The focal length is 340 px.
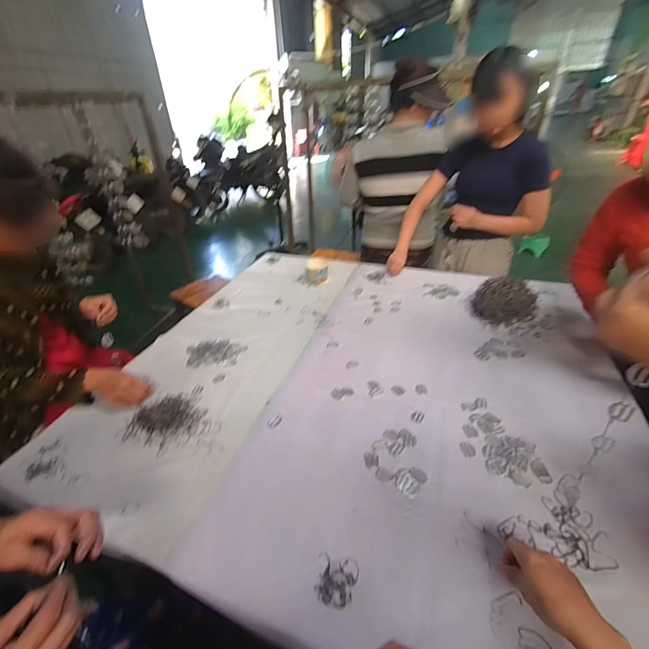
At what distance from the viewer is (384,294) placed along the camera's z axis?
3.994 feet

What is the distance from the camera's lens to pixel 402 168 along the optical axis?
4.703ft

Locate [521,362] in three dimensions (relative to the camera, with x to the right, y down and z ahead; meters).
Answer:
(0.506, 0.099, 0.896)

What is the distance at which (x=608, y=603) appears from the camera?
0.482 m

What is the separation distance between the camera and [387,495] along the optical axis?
1.997 feet

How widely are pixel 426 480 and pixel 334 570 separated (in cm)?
22.5

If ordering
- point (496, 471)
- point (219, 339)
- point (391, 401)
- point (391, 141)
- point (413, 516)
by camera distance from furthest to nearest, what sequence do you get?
point (391, 141), point (219, 339), point (391, 401), point (496, 471), point (413, 516)

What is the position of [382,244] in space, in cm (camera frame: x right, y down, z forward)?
(27.2, -38.5, 162.1)

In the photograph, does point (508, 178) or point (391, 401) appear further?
point (508, 178)

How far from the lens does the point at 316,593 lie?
48.3 cm

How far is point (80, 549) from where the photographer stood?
35.5cm

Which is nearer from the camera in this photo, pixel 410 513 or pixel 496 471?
pixel 410 513

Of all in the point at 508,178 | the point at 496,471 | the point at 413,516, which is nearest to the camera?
the point at 413,516

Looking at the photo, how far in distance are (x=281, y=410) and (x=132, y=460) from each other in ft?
1.044

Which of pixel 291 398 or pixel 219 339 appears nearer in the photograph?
pixel 291 398

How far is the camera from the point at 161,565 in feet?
1.668

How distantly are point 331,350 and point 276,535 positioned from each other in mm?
500

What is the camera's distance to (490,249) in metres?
1.280

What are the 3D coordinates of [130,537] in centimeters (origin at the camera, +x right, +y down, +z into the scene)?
(-32.3, 35.4, 54.1)

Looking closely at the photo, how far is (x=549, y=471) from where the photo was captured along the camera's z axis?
2.096 ft

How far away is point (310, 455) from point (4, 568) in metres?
0.452

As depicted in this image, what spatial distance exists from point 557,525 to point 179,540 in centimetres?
61.6

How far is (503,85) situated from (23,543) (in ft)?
4.872
